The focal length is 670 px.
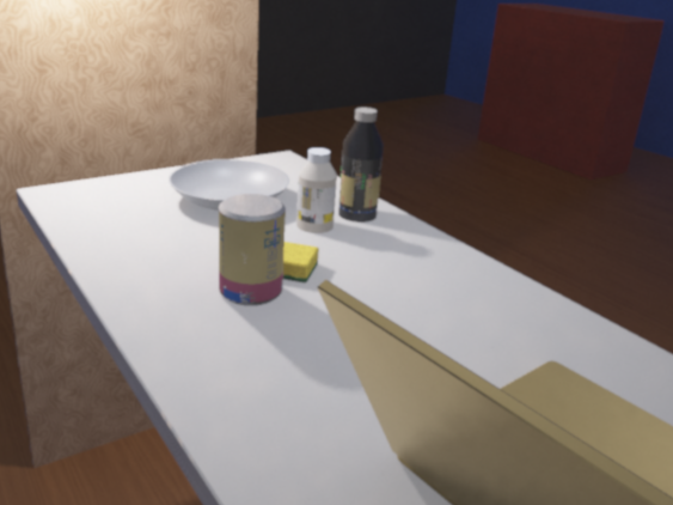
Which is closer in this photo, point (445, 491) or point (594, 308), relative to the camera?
point (445, 491)

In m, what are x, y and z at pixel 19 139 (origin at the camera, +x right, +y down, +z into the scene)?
(-0.556, -0.198, 1.148)

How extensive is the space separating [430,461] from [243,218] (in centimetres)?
33.3

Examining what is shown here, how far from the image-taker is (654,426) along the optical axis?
60.4 cm

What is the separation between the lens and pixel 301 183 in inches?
36.66

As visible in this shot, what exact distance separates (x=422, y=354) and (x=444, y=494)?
205mm

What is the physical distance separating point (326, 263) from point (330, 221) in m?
0.106

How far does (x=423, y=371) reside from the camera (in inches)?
14.91

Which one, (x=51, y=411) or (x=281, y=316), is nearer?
(x=281, y=316)

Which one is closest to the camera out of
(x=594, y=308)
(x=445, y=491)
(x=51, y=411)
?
(x=445, y=491)

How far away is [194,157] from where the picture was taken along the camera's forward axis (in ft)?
4.458

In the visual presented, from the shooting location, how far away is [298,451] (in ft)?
1.829

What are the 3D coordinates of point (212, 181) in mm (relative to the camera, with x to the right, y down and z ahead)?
(-203, -116, 1084)

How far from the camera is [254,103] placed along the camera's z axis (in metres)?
1.389

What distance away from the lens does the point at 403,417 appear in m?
0.468

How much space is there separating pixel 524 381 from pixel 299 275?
29.0 centimetres

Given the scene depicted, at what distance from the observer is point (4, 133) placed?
1.130 m
